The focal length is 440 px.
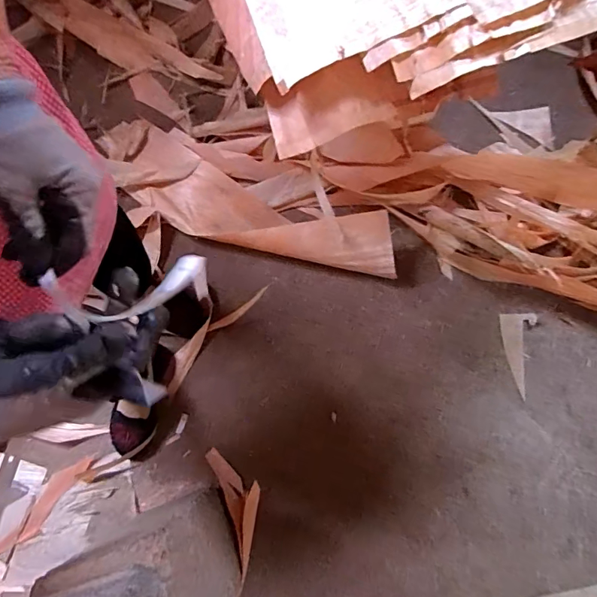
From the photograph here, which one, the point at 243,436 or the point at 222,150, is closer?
the point at 243,436

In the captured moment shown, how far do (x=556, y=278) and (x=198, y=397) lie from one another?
32.97 inches

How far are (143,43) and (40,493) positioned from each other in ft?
3.671

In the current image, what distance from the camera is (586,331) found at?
0.982 metres

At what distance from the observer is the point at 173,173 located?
1067mm

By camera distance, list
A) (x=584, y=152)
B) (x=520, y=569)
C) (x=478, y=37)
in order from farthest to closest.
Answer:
(x=584, y=152) → (x=520, y=569) → (x=478, y=37)

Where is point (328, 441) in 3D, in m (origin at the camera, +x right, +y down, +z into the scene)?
(0.066, 0.311, 0.950)

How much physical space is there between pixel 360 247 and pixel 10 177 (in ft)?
2.458

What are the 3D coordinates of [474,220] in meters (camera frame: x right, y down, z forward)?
(0.403, -0.178, 1.003)

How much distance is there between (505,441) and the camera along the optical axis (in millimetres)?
935

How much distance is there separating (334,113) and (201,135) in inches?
27.68

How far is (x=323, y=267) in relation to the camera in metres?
1.037

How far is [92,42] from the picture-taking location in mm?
1153

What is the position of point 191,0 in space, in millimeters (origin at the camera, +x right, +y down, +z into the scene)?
(-290, -808, 1186)

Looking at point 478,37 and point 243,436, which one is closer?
point 478,37

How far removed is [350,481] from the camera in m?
0.917

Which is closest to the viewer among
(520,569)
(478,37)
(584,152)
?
(478,37)

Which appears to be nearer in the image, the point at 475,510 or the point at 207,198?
the point at 475,510

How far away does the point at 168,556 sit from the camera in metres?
0.569

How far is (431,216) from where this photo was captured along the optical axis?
1.024 m

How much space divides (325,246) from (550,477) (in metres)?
0.677

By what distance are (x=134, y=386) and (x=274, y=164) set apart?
0.833m

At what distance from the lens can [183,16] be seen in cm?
118.8
